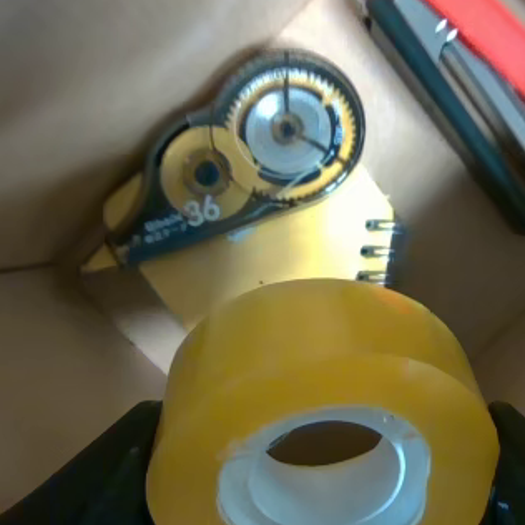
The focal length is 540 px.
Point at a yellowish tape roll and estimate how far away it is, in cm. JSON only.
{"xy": [321, 349], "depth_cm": 7.0}
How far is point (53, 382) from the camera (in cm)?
14.2
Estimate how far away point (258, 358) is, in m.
0.071
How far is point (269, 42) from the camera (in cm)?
18.3
